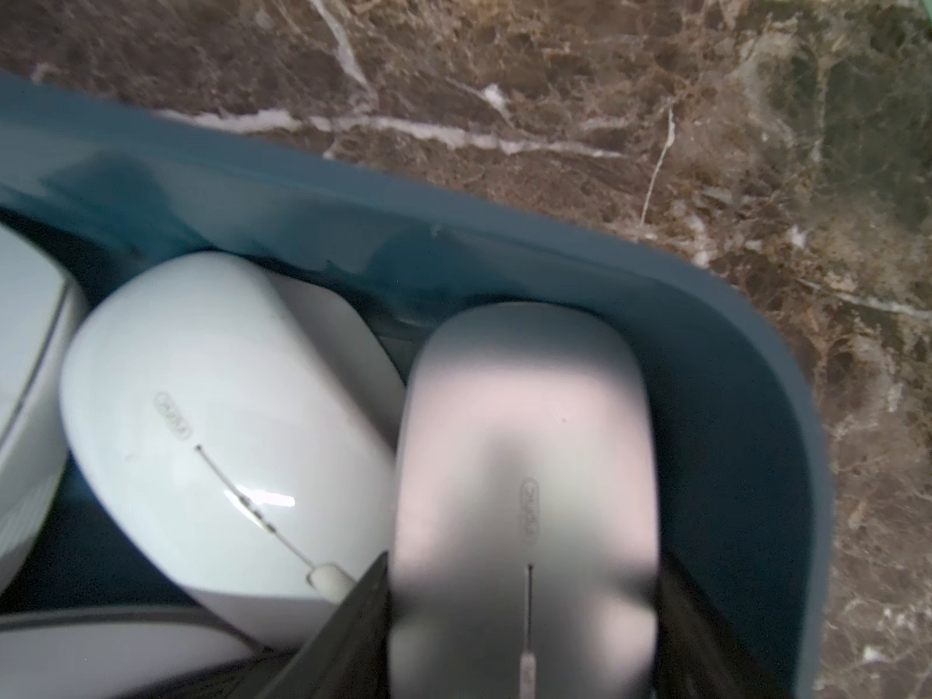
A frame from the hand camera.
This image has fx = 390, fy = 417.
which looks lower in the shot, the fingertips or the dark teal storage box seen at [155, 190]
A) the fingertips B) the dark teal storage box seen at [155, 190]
A)
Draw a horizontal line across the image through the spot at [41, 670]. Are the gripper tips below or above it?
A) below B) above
B)
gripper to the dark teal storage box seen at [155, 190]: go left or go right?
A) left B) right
A)
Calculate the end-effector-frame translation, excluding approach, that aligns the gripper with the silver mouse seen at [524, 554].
0.1 cm right, 1.7 cm up
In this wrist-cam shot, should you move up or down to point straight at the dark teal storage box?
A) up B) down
A)
